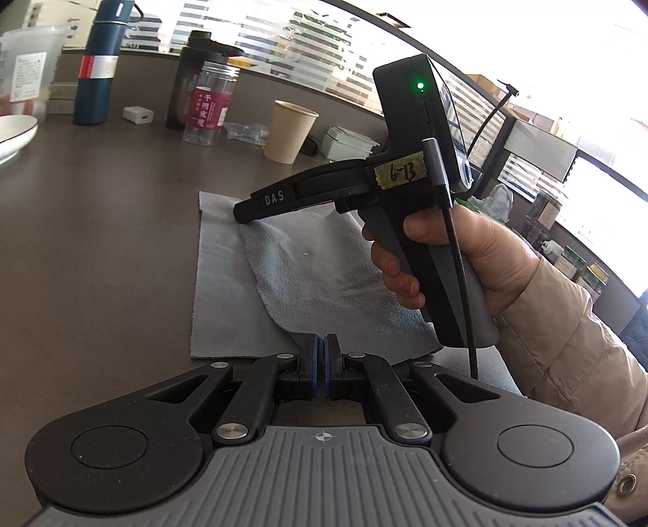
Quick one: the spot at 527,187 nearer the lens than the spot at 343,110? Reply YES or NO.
NO
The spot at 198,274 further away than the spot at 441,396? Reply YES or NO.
YES
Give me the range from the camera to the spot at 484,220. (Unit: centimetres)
16.7 centimeters
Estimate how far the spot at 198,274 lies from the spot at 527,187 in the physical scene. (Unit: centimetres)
90.7 centimeters
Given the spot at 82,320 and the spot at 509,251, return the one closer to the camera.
The spot at 82,320
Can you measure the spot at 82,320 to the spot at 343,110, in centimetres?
64.3 centimeters
